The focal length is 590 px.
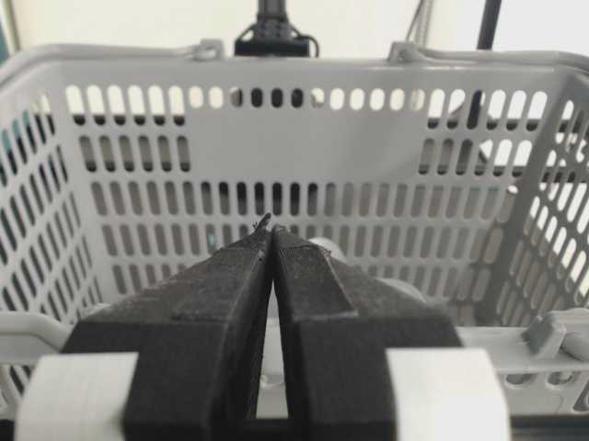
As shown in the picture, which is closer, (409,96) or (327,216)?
(409,96)

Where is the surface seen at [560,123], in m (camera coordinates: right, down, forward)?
(0.225, -0.076, 0.476)

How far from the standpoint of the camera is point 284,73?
45.6 centimetres

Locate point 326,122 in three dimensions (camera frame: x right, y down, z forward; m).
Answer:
(0.037, -0.081, 0.502)

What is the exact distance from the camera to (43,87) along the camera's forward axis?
438 mm

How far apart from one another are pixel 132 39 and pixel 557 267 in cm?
95.9

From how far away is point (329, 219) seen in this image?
552 millimetres

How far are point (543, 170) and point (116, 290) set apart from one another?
416 mm

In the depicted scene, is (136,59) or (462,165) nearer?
(136,59)

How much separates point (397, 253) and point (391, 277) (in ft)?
0.10

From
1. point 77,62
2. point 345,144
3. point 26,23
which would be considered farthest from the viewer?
point 26,23

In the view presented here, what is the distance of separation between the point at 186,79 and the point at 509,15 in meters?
0.92

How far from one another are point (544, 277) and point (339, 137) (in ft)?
0.69

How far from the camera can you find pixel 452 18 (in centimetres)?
111.6

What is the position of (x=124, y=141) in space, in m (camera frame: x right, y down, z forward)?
(-0.145, -0.069, 0.533)

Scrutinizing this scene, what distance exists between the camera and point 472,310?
584 millimetres

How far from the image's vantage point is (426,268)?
575 millimetres

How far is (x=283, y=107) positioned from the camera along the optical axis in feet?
1.61

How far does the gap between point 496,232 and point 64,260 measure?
390 millimetres

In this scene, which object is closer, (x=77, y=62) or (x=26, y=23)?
(x=77, y=62)

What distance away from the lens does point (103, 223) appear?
1.780ft

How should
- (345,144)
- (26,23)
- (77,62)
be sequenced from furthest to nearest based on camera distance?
(26,23), (345,144), (77,62)

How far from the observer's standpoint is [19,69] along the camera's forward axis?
1.380 feet
